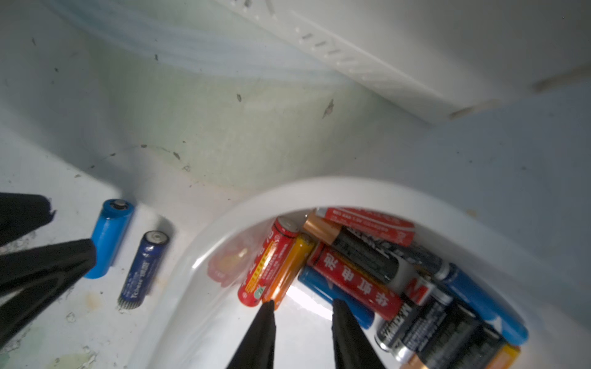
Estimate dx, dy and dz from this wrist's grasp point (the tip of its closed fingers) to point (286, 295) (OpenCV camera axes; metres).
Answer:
(-0.007, 0.006, 0.024)

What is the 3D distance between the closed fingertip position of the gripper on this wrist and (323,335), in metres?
0.04

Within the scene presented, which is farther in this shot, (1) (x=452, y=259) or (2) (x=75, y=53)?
(2) (x=75, y=53)

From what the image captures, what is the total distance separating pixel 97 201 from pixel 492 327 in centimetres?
23.3

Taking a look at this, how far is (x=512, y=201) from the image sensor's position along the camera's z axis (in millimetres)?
98

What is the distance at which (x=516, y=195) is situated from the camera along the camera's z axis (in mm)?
97

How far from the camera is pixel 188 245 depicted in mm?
130

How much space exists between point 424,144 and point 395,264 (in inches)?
2.21

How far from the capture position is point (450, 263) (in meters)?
0.10

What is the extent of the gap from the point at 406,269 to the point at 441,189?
0.134 ft

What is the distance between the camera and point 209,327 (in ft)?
0.44

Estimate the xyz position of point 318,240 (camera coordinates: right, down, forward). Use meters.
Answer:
(0.011, 0.024, 0.105)

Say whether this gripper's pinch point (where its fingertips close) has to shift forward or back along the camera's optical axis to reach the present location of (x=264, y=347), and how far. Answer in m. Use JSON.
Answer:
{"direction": "back", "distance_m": 0.025}

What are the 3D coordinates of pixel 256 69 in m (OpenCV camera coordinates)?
(-0.021, -0.059, 0.109)

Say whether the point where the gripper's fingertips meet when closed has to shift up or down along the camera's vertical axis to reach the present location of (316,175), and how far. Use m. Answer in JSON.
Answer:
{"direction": "up", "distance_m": 0.057}

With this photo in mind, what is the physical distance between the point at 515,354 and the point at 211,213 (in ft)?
0.55

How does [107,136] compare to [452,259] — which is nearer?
[452,259]

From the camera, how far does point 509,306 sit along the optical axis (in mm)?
102

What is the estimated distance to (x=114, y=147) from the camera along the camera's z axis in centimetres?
12.8

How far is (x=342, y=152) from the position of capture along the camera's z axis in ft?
0.35

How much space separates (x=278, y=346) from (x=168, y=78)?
159mm

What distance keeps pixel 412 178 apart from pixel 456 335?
0.07 meters

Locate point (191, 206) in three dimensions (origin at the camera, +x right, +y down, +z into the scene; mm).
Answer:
(-64, 10, 126)

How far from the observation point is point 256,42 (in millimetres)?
107

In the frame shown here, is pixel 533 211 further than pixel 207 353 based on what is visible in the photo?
No
